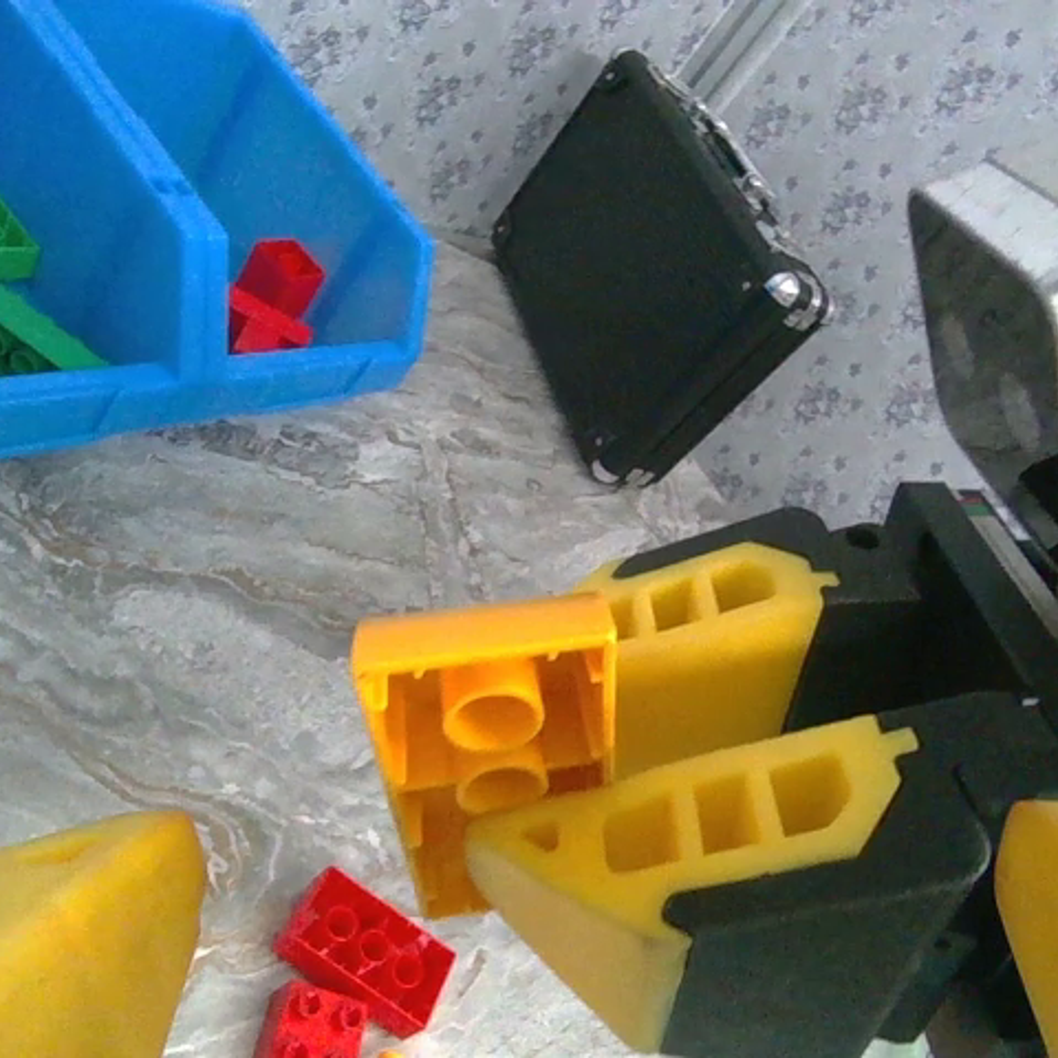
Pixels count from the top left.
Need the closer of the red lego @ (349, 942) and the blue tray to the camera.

Looks like the red lego.

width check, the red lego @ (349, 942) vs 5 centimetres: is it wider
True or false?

False

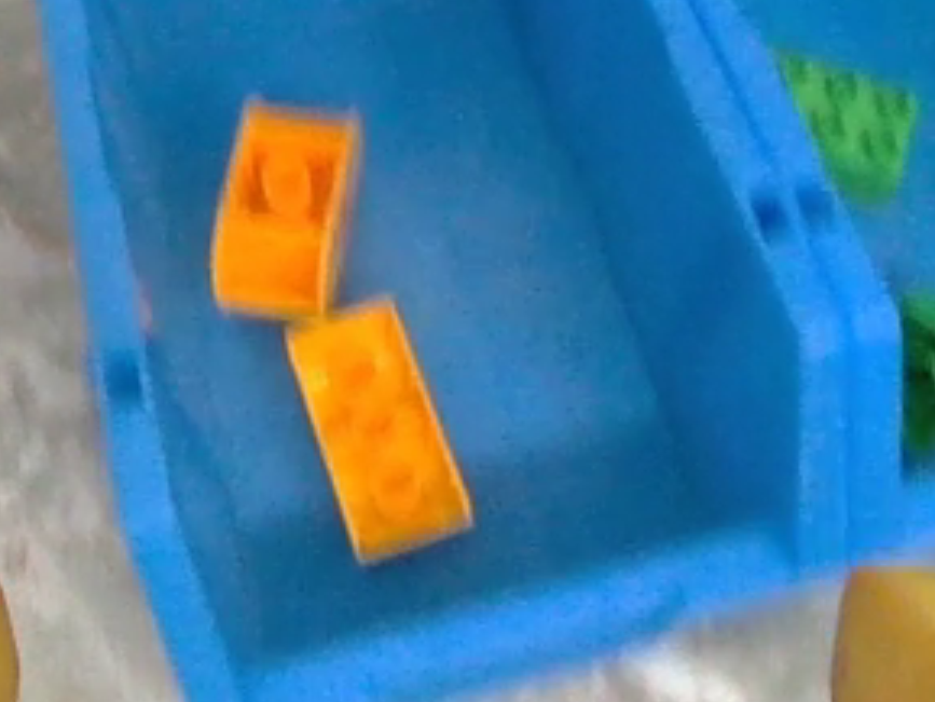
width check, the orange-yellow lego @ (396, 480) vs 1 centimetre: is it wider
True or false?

True

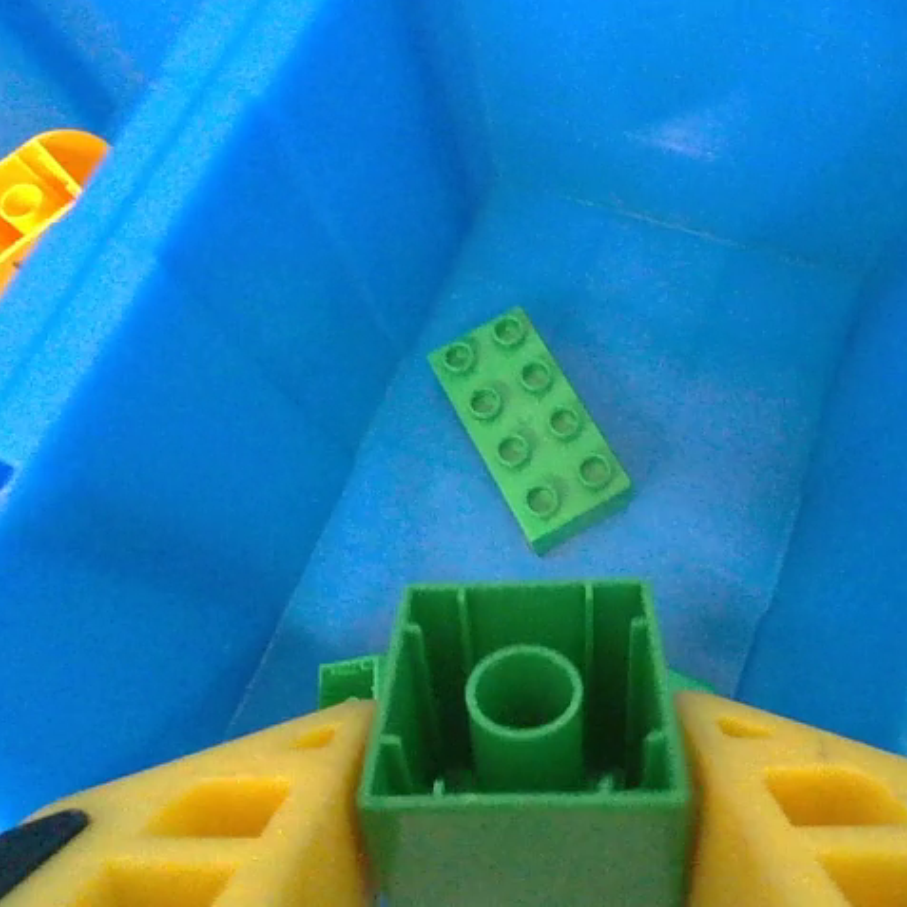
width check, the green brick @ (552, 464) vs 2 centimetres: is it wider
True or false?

True

